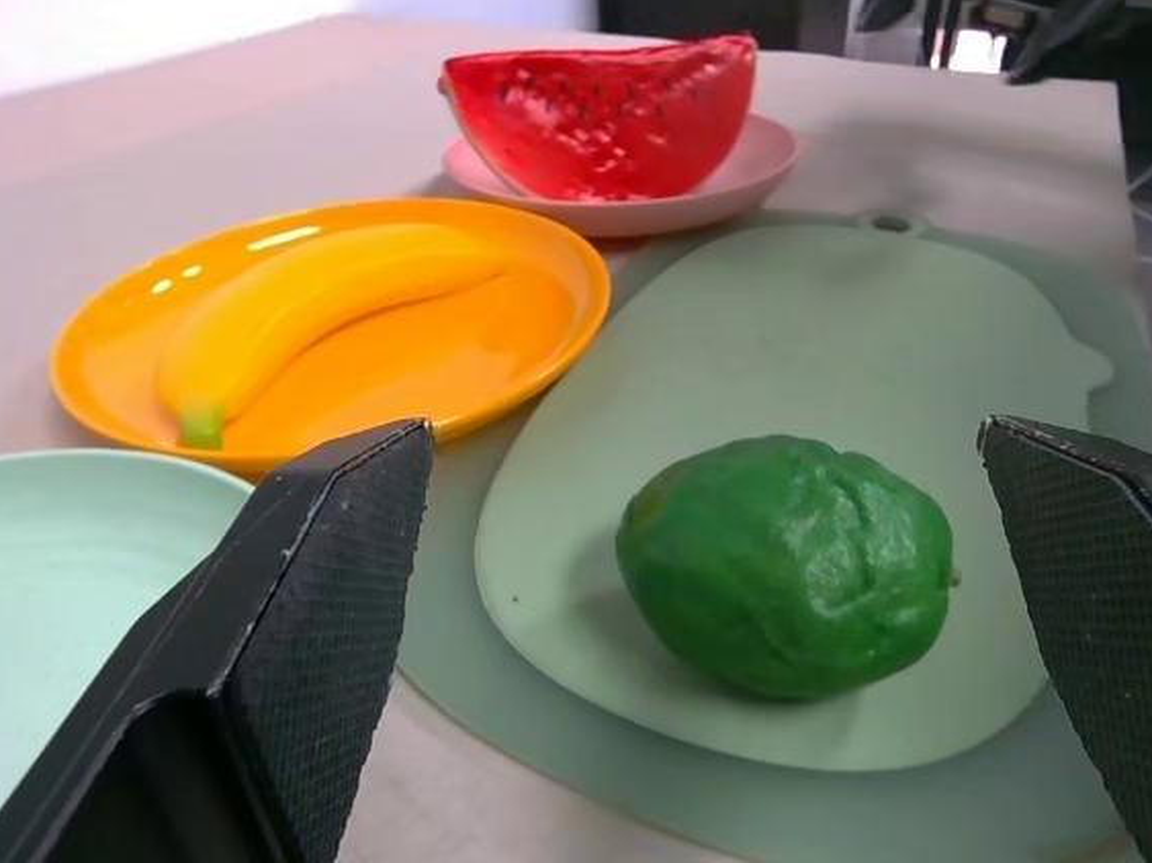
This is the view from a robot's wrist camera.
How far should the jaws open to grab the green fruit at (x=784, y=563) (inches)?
The green fruit at (x=784, y=563): about 2.6 in.

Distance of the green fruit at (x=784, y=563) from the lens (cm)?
Maybe 15.5 cm.

